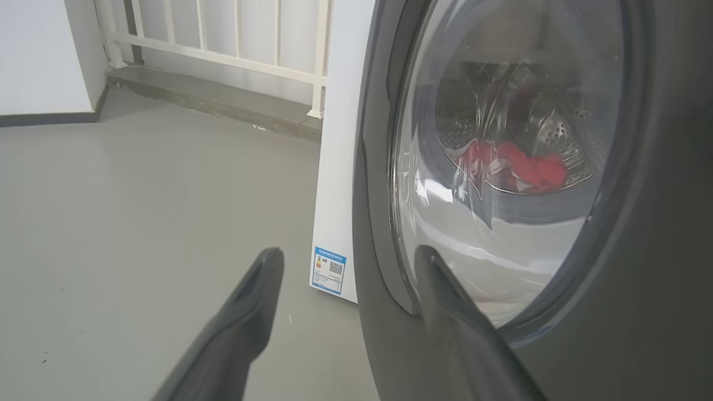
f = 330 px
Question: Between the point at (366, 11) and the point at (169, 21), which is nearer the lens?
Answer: That's the point at (366, 11).

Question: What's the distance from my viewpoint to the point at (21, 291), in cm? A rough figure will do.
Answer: Its depth is about 64 centimeters.

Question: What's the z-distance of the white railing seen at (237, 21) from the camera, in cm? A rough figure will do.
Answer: Roughly 126 centimeters.

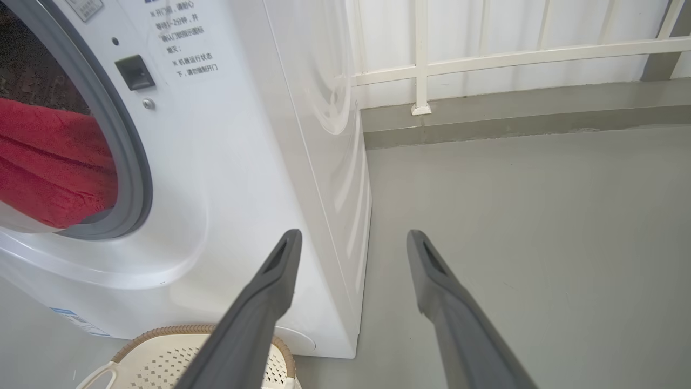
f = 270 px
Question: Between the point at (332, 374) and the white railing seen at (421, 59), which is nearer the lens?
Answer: That's the point at (332, 374).

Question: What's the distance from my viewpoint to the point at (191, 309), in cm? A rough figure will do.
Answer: Its depth is about 38 centimeters.

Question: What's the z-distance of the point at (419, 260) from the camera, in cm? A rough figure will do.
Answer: Roughly 8 centimeters.

